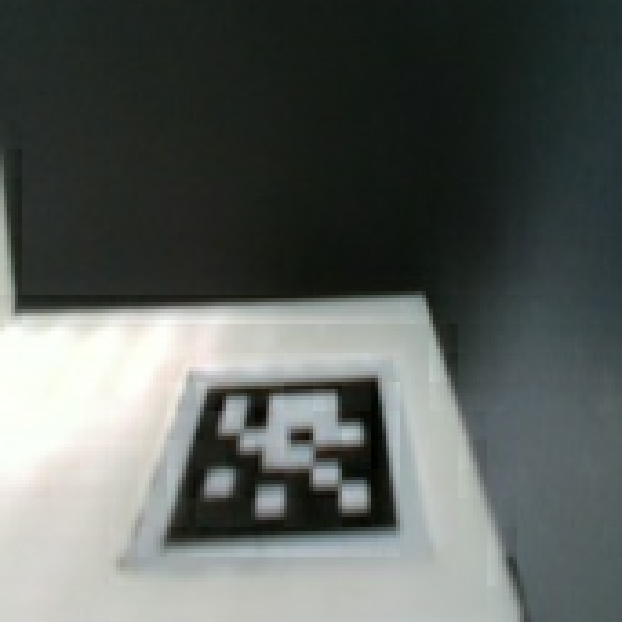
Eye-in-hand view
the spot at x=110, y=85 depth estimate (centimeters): 8.7
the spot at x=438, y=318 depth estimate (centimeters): 9.2
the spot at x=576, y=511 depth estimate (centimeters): 9.8
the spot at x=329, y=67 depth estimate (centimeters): 8.6
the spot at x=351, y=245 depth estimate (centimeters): 9.1
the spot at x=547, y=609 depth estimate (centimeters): 10.2
